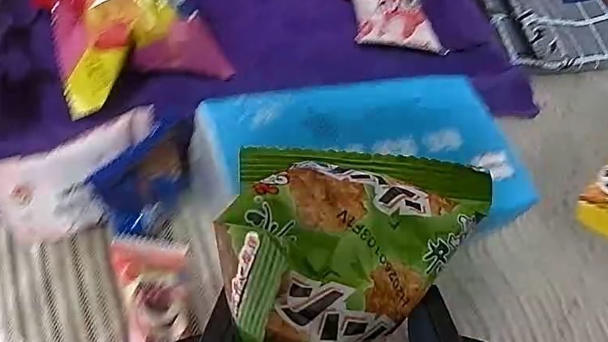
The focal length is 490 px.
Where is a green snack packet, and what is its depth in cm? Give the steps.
Location: (330, 240)
Edge pixels: (225, 210), (390, 332)
Span in pixels = √((390 - 225)² + (332 - 210)²) = 205 px
Actual span ≈ 4.1 cm
Distance from the camera = focal length × actual span / span in pixels = 490 × 4.1 / 205 = 9.8 cm
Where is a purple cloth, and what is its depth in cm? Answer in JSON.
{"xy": [287, 32], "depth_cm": 31.3}
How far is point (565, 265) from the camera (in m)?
0.294
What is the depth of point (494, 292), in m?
0.264
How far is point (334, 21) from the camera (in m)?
0.332
